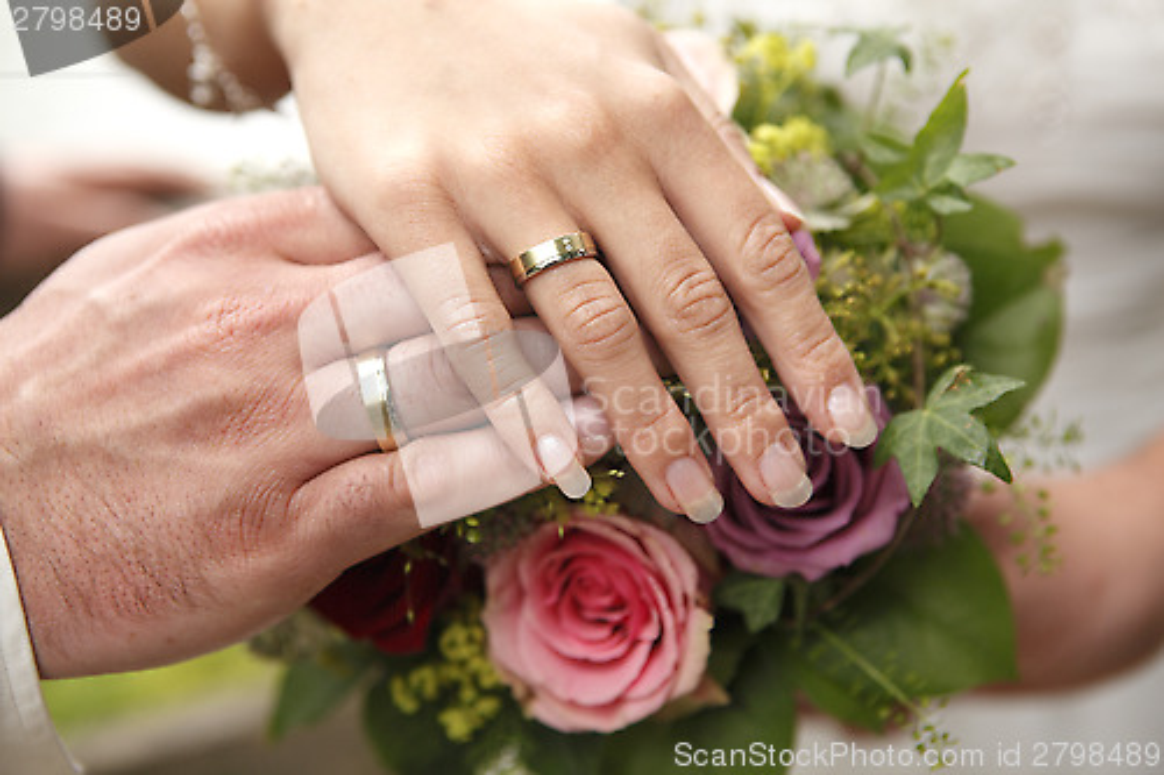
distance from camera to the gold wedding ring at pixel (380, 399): 10 in.
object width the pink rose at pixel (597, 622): 2 in.
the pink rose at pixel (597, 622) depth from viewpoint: 11 in.
